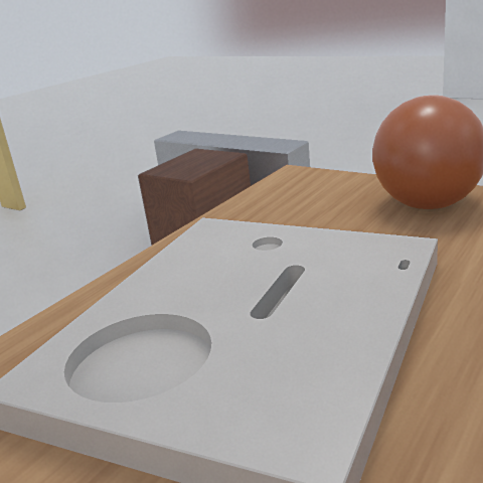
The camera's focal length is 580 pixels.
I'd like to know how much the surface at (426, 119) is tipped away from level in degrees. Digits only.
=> 38
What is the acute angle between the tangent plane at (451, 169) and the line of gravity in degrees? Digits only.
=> 0
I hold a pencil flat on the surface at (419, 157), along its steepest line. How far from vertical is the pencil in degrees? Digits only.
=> 13
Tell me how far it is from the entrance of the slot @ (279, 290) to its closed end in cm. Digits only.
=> 1
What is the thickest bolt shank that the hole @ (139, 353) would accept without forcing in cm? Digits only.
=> 5
